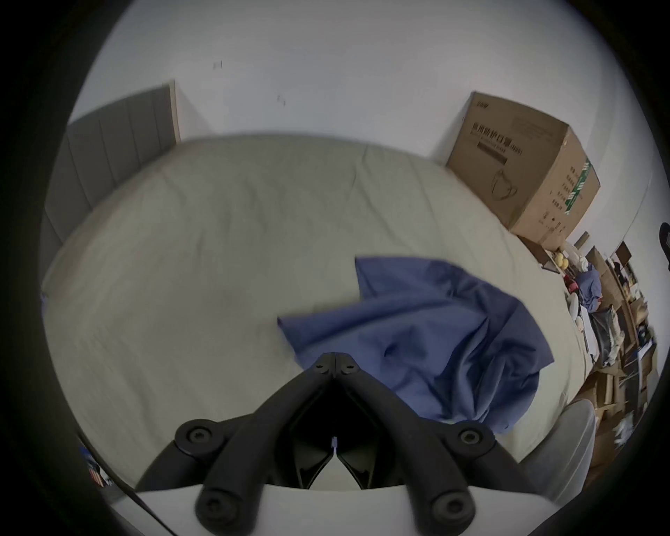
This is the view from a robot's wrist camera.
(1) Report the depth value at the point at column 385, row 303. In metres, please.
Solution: Maybe 0.24 m.
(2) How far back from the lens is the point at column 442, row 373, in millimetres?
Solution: Somewhere near 196 mm.
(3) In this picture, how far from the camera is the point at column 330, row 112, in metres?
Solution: Depth: 0.74 m.
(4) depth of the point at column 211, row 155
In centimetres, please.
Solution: It's roughly 52 cm from the lens.
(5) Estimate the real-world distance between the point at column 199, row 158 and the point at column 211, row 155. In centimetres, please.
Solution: That's roughly 5 cm.
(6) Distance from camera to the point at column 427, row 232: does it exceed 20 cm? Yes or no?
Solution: Yes
